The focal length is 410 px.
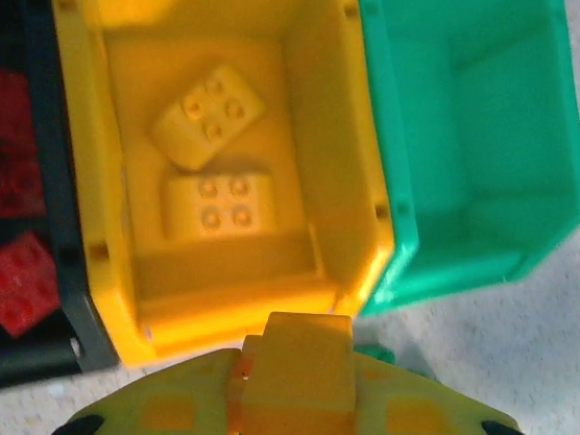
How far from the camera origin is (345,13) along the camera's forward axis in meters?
0.181

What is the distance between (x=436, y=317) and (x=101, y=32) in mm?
259

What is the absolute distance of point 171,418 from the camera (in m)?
0.063

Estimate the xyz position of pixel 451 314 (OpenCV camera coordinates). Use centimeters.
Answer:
(11.1, 6.7, 27.8)

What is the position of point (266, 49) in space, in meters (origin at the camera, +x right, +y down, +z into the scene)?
(-0.014, -0.100, 0.242)

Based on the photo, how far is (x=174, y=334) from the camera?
18.2cm

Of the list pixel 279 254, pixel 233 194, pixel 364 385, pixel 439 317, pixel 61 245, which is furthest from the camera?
pixel 439 317

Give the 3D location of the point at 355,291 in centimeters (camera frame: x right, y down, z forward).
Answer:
(3.2, 3.6, 19.8)

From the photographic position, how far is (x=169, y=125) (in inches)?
8.14

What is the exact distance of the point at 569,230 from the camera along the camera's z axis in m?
0.220

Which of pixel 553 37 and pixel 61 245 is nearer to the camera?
pixel 61 245

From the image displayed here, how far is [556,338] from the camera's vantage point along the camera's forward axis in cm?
30.5

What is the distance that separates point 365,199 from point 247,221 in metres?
0.067

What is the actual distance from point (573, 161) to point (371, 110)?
118 mm

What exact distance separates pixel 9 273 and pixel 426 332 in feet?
0.785

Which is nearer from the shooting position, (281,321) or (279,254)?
(281,321)

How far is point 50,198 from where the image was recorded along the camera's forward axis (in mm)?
138

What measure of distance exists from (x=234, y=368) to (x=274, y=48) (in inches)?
8.26

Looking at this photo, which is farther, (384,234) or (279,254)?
(279,254)

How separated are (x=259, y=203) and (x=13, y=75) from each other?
5.12 inches

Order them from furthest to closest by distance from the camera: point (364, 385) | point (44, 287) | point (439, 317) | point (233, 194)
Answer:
1. point (439, 317)
2. point (233, 194)
3. point (44, 287)
4. point (364, 385)

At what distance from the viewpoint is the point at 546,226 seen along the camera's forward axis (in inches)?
9.05

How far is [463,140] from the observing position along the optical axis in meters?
0.280
